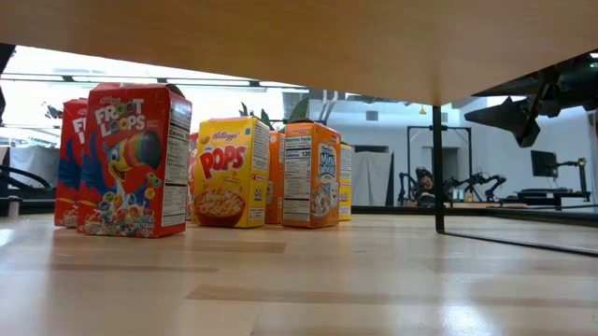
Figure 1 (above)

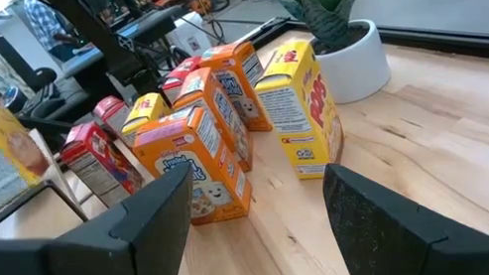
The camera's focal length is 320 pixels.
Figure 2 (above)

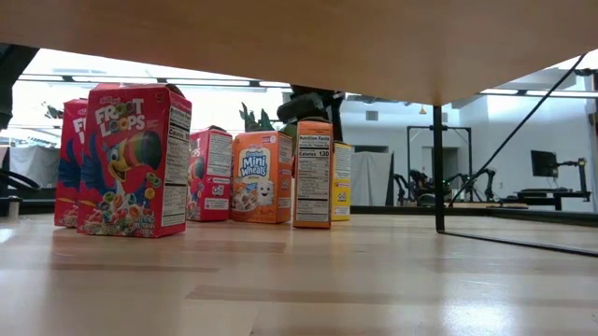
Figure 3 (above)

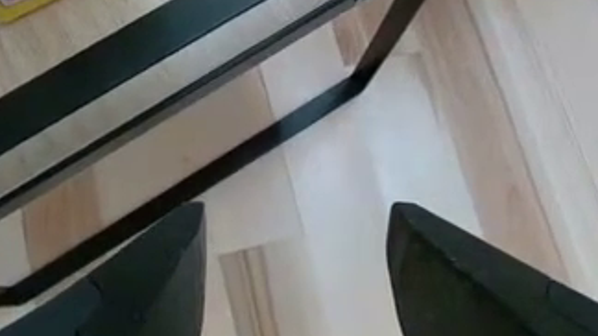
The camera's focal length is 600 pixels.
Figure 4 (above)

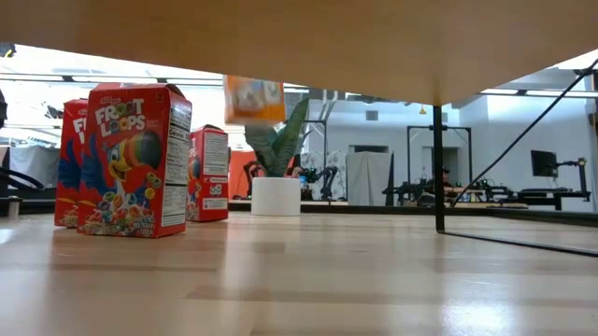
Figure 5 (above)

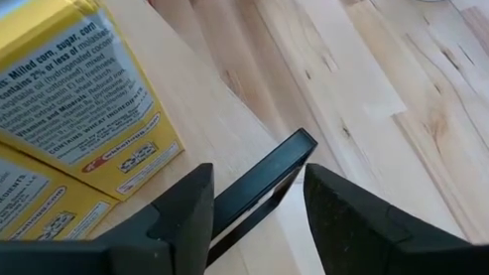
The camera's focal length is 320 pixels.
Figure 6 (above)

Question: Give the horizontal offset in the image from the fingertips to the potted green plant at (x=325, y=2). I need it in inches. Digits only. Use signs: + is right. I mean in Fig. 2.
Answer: 4.0

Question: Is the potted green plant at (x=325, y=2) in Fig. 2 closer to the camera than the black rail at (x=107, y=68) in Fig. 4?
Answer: no

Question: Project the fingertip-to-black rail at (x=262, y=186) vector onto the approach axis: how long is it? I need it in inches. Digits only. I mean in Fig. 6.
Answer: 0.9

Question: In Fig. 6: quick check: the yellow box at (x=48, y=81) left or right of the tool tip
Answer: left

